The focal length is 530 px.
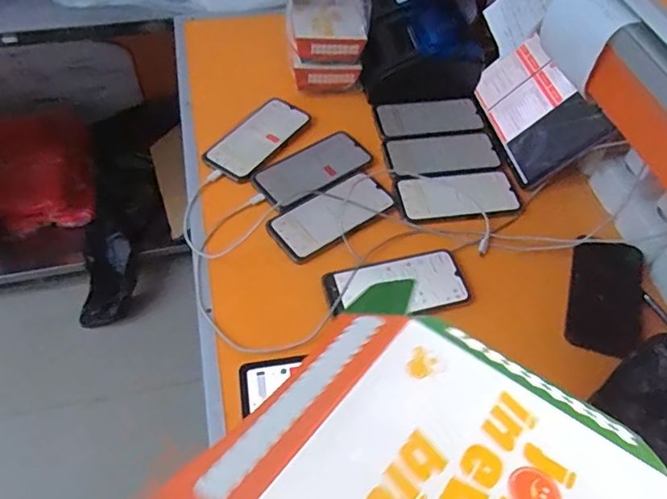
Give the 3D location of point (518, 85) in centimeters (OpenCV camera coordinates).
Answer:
(27.8, -24.7, 80.4)

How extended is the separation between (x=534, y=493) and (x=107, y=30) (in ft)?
3.696

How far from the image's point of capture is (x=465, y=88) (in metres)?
0.850

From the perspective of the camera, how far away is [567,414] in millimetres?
202

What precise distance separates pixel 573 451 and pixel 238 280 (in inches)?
20.44

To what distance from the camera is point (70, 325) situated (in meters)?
1.560

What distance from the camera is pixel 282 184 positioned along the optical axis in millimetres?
736

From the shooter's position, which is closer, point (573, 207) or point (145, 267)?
point (573, 207)

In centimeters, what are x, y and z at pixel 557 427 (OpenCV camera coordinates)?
(8.2, 6.5, 19.4)

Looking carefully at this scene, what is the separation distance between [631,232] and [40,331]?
1.549m

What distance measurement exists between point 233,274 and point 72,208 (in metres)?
1.070

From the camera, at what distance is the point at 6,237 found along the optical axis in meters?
1.466

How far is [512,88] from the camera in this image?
810 millimetres

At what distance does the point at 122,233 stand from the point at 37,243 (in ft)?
0.750

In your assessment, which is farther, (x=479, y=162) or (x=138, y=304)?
(x=138, y=304)

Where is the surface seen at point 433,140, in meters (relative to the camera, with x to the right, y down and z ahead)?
(0.150, -0.163, 0.797)

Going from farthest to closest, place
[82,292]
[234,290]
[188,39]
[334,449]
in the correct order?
[82,292] → [188,39] → [234,290] → [334,449]

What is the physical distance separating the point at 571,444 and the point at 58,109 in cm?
198.1

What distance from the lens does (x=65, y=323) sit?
1557mm

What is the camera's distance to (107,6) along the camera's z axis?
99.4cm

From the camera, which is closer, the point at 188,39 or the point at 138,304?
the point at 188,39

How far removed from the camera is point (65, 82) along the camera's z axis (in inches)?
71.09

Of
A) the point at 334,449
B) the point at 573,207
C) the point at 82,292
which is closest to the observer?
the point at 334,449
